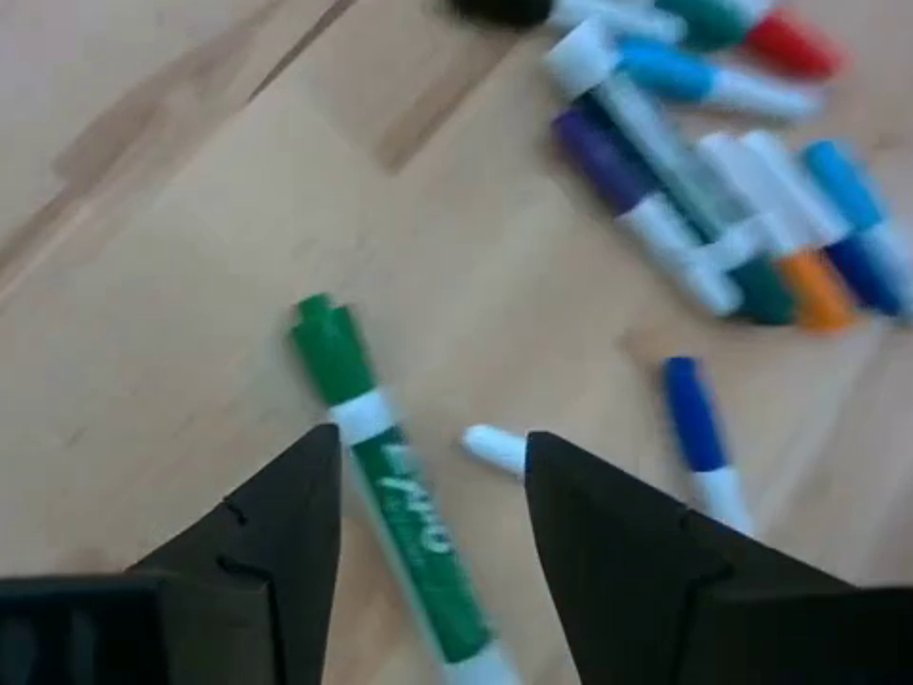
<question>If the photo were rotated 180 degrees, which side of the purple marker @ (622, 181) would the orange marker @ (826, 305) be on, right or left?</question>
<answer>left</answer>
<question>Suppose the camera faces due south. Is the orange marker @ (826, 305) on the west or east side of the green marker @ (415, 541)?</question>
<answer>west</answer>
<question>If the camera photo were rotated 180 degrees, which side of the green marker @ (415, 541) would the purple marker @ (622, 181) appear on: left or right?</question>
<answer>left</answer>
<question>If you cut the picture in two and binned the half without the blue cap @ (839, 174), which half, left or right, did you bin?</question>
<answer>left</answer>
